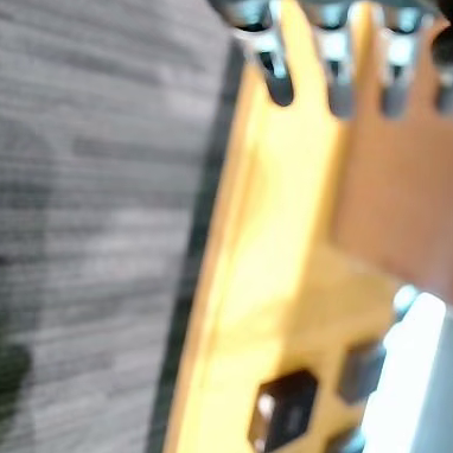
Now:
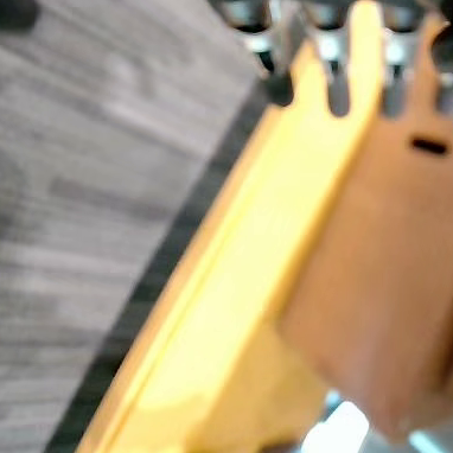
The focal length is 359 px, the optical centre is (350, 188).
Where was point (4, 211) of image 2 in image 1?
[39, 180]
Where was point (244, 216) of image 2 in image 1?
[265, 131]
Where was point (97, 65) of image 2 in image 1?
[71, 8]
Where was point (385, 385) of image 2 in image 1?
[449, 265]
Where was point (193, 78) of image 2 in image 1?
[175, 1]
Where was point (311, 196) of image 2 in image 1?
hidden
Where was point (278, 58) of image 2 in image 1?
on the gripper
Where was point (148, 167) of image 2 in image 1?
[161, 111]
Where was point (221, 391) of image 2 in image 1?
[292, 306]
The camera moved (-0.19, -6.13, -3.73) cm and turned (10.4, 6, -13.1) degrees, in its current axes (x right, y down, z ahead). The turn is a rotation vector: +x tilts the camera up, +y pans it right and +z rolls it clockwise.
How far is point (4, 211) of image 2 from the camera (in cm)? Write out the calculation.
Match in image 1: (39, 180)
Lens distortion: small
With the camera's turn undone = (39, 180) rotated by (-10.4, -6, 13.1) degrees = (-27, 165)
Parallax in y = 165 − 211 = -46 px
Pixels from centre = 165 − 188 = -23 px
Depth = (focal length × move down − pixels from centre × move ahead) / parallax = (359 × (-6.13) − (-23) × (-3.73)) / (-46) = (-2200.67 − 85.79) / (-46) = -2286.46 / (-46) = 49.7 cm
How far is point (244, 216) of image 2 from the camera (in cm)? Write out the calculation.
Match in image 1: (265, 131)
Lens distortion: small
With the camera's turn undone = (265, 131) rotated by (-10.4, -6, 13.1) degrees = (234, 173)
Parallax in y = 173 − 216 = -43 px
Pixels from centre = 173 − 188 = -15 px
Depth = (focal length × move down − pixels from centre × move ahead) / parallax = (359 × (-6.13) − (-15) × (-3.73)) / (-43) = (-2200.67 − 55.95) / (-43) = -2256.62 / (-43) = 52.5 cm
